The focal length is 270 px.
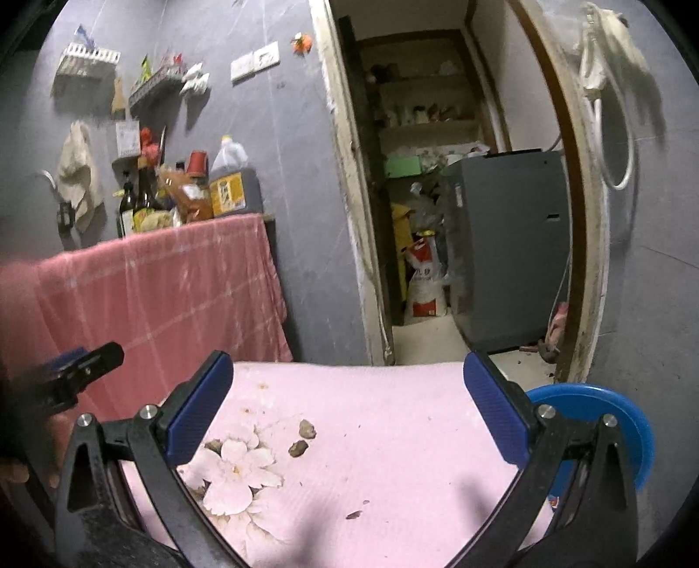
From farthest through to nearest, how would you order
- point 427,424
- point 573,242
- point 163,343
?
point 573,242, point 163,343, point 427,424

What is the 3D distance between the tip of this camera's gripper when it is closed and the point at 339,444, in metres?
0.163

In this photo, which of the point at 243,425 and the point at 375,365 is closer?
the point at 243,425

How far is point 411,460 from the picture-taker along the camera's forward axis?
0.190 m

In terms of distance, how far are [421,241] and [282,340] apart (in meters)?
1.154

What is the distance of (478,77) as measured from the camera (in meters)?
1.342

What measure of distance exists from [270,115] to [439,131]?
57.98 inches

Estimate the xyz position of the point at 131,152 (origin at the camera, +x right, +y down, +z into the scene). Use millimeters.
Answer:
(-746, -442, 640)

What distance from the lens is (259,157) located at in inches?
26.84

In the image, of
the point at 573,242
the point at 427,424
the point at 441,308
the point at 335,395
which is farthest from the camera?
the point at 441,308

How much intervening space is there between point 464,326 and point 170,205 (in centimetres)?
128.2

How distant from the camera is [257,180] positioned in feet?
2.273

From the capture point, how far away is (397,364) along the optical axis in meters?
1.207

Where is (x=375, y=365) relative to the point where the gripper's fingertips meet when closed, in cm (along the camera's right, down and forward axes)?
(9.2, 22.7, 65.5)

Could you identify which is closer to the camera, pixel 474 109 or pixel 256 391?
pixel 256 391

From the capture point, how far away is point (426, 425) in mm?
227

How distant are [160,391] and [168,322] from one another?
11.5cm

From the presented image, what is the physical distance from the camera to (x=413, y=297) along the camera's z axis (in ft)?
5.296

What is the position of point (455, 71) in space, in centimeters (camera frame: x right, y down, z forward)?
(82.6, -153.4, 142.4)

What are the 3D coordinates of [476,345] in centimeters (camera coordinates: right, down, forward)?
(59.3, 30.3, 107.5)

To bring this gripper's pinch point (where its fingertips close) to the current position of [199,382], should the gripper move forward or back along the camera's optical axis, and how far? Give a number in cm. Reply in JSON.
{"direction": "back", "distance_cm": 4.9}

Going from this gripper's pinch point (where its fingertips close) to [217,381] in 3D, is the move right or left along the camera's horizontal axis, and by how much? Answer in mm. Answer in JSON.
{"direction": "left", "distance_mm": 51}

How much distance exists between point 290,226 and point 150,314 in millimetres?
462

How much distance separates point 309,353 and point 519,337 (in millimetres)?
918

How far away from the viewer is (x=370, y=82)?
161.2 cm

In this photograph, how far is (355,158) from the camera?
651mm

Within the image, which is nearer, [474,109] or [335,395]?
[335,395]
